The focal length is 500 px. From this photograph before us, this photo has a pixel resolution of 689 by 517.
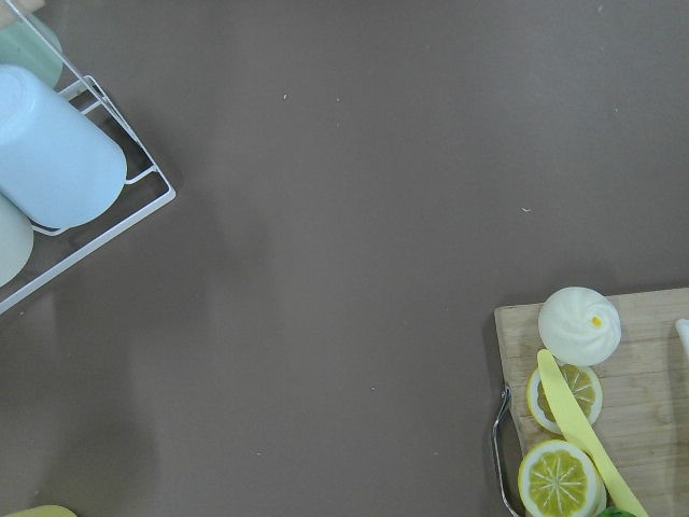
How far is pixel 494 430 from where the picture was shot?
39.3 centimetres

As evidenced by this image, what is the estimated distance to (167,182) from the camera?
41.6 centimetres

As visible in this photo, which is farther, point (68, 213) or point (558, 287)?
point (558, 287)

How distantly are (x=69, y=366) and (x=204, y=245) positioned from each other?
14.2 centimetres

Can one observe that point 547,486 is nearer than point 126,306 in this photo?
Yes

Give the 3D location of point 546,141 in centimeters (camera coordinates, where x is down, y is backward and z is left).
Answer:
(-10.7, -44.5, -17.9)

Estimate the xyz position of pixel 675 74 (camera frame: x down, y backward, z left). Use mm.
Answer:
(-173, -462, -307)

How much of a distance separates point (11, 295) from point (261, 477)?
0.816ft

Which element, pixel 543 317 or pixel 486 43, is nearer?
pixel 543 317

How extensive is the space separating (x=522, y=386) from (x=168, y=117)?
0.371 metres

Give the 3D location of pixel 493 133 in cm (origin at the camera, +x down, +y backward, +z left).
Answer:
(-11.4, -44.5, -13.2)

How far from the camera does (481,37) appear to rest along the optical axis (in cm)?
46.3

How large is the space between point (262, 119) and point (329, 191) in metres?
0.089

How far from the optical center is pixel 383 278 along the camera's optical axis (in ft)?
1.369

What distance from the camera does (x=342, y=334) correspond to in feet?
1.336

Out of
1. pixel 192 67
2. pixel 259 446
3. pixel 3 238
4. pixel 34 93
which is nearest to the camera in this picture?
pixel 34 93

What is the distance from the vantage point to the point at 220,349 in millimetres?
402

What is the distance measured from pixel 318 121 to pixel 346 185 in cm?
6.5

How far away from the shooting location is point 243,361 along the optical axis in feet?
1.315

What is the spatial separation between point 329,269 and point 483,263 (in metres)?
0.130

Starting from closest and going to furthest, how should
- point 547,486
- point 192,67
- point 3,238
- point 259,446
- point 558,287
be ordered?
point 3,238, point 547,486, point 259,446, point 558,287, point 192,67

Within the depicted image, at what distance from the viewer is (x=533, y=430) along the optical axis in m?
0.381

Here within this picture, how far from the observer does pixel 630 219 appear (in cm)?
43.4
